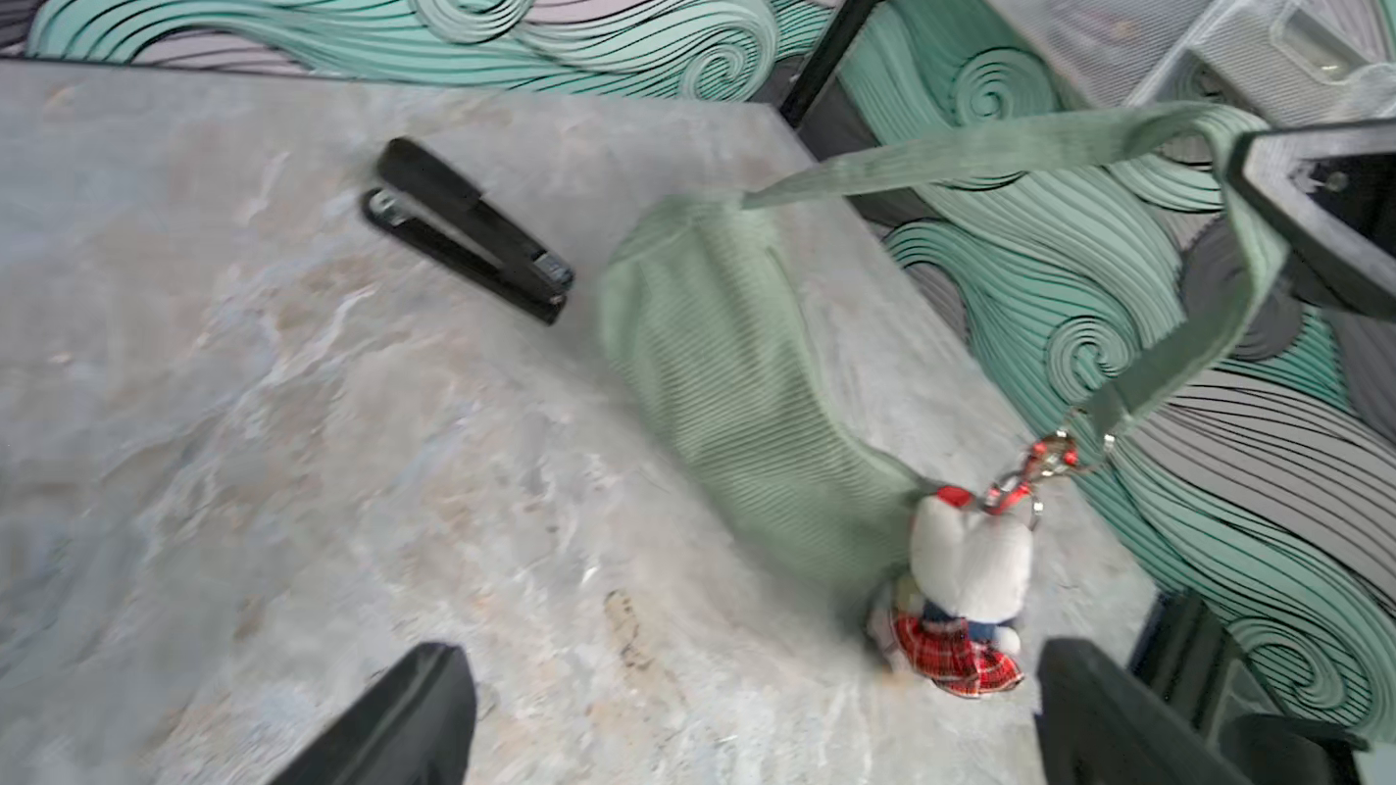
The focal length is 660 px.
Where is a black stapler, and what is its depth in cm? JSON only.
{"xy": [467, 230], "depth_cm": 45.5}
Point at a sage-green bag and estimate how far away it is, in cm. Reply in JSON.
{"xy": [741, 392], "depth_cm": 41.2}
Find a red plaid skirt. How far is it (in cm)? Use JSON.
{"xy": [956, 654], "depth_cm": 38.0}
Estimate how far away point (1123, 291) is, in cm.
71.4
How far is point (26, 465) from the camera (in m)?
0.29
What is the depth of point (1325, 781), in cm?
38.0
